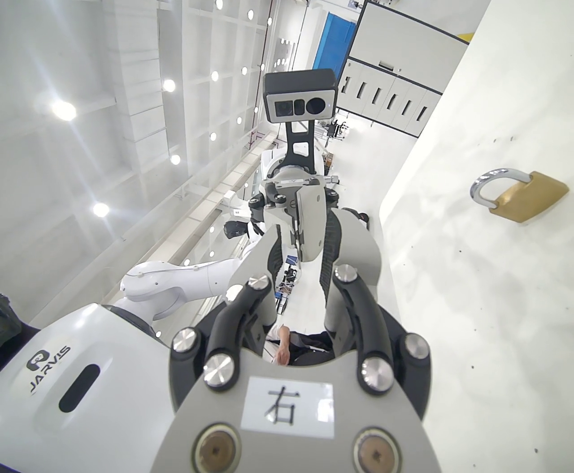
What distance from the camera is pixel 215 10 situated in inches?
140.57

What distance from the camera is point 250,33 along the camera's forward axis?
463.9cm

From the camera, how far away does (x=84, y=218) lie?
2878mm

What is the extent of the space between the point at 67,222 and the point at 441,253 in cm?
408.7

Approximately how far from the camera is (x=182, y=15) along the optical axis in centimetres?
306.9

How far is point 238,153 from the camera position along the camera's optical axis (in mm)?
6184

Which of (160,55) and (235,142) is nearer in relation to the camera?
(160,55)

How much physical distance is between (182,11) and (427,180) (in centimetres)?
467.0

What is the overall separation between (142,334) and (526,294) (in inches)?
22.12

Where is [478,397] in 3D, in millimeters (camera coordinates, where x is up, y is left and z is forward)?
(-150, -161, 167)

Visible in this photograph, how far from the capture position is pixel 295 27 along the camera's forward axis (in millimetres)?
5024

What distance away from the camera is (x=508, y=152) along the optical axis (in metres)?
0.21

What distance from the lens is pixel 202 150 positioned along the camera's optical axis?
4.78 m

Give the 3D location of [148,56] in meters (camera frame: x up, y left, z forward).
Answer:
(2.456, 2.107, 2.853)

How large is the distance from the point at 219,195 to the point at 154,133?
2300mm

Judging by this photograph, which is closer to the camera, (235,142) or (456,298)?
(456,298)

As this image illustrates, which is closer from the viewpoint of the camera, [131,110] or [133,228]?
[131,110]
